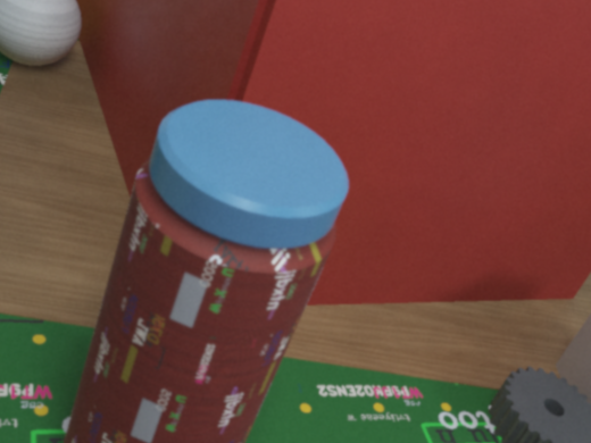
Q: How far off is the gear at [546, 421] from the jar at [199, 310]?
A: 22.4 centimeters.
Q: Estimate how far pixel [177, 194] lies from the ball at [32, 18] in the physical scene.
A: 31.7 centimeters.
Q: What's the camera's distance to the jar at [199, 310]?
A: 24.2 centimeters.
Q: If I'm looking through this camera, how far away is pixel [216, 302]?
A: 24.0 centimeters.
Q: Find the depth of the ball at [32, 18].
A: 50.1 centimeters.
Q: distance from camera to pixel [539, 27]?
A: 36.8 centimeters.
